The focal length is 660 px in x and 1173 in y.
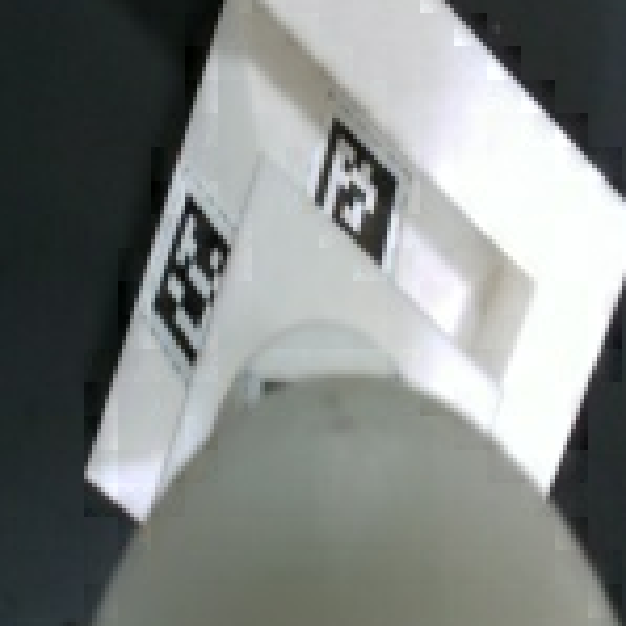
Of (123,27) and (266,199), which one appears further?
(123,27)

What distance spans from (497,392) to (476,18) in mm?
76

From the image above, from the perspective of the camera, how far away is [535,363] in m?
0.17

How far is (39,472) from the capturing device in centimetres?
19.0

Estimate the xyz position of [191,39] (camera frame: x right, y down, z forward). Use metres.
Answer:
(-0.033, -0.042, 0.180)

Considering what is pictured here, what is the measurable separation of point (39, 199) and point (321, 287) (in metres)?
0.09

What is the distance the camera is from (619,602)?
8.46 inches

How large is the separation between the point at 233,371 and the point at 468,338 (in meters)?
0.08

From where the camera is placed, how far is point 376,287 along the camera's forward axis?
0.428 feet

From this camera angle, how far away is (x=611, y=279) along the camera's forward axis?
0.565 feet

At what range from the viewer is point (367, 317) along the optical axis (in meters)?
0.13

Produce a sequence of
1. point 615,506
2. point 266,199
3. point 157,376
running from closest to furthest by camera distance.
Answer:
point 266,199
point 157,376
point 615,506

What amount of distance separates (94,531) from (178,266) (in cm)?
5.5

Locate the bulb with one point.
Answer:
(342, 552)

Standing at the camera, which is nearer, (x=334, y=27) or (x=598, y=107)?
(x=334, y=27)

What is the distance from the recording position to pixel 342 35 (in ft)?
0.51

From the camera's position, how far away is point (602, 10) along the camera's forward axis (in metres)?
0.19

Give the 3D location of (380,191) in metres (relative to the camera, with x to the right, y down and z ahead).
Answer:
(0.018, -0.018, 0.179)
